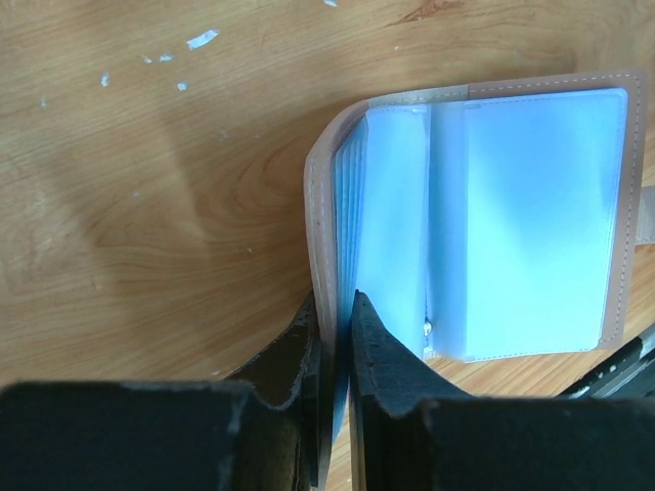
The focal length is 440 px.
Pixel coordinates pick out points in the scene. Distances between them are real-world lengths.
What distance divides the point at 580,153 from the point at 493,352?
0.251 feet

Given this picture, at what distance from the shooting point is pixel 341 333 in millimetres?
111

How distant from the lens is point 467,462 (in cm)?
3.1

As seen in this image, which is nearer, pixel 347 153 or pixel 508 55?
pixel 347 153

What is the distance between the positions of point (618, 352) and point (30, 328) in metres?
0.28

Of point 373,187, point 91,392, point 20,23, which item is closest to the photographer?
point 91,392

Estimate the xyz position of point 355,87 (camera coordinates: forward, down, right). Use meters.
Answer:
(0.137, -0.049, 0.009)

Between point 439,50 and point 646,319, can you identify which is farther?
point 646,319

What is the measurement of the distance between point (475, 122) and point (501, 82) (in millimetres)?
32

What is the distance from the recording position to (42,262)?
116 mm

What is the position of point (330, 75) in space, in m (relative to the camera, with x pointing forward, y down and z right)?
(0.132, -0.051, 0.001)

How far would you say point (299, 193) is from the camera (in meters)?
0.14

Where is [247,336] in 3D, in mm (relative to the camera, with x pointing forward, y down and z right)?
(146, 30, -26)

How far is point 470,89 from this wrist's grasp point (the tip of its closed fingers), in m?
0.09

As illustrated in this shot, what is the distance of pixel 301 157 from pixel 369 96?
0.03 metres

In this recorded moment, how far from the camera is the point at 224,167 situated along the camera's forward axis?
128 millimetres

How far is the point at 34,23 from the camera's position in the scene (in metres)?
0.10

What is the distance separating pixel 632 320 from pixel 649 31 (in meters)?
0.15

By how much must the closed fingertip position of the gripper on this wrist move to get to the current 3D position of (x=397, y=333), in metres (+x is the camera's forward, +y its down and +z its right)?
(0.010, 0.013, 0.022)

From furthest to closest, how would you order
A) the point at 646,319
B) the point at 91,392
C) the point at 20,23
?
1. the point at 646,319
2. the point at 20,23
3. the point at 91,392

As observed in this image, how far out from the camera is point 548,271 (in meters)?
0.15

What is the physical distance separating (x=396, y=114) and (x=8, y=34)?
0.10 m

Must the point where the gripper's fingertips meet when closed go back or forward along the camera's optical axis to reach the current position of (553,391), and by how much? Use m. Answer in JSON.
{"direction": "forward", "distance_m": 0.080}

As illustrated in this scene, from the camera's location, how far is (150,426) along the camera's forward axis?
0.03 meters

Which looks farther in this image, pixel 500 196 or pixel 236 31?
pixel 500 196

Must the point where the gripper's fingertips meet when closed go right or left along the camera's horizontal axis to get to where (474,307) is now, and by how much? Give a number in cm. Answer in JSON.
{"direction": "right", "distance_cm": 4.9}

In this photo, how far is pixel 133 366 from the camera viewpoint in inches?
5.26
